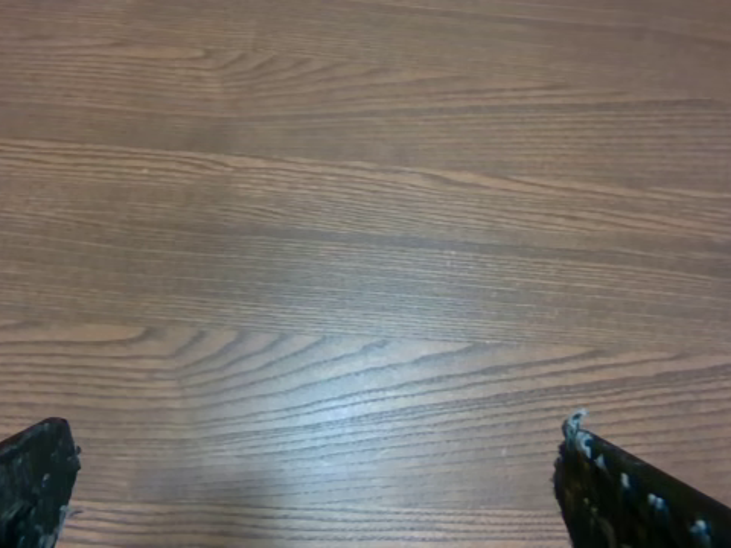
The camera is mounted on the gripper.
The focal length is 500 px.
The distance from the camera to point column 51, row 458 comes out to 3.2 inches.
Of point column 108, row 145 and point column 679, row 28, the shallower in depth is point column 108, row 145.
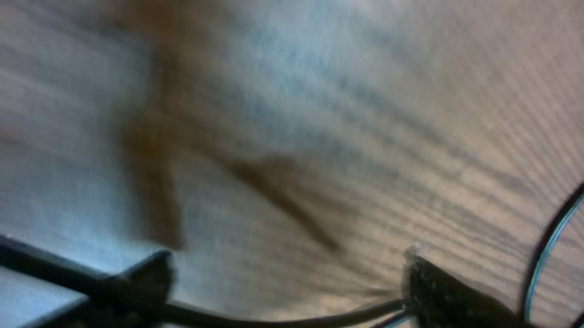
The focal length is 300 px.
The distance from the camera to point column 427, row 143 comes out to 4.8 inches.
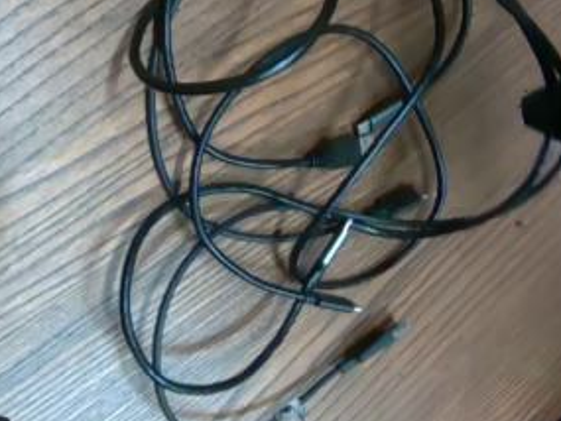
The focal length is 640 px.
The distance from the camera to point column 292, row 140 comes out to 13.5 inches.
